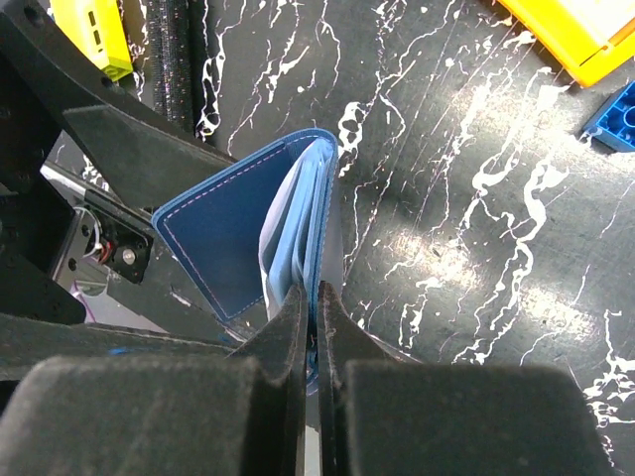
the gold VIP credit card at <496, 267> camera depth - can't see any gold VIP credit card
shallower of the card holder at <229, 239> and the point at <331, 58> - the card holder at <229, 239>
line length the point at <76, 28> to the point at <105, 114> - 14.6in
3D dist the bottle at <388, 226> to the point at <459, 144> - not in view
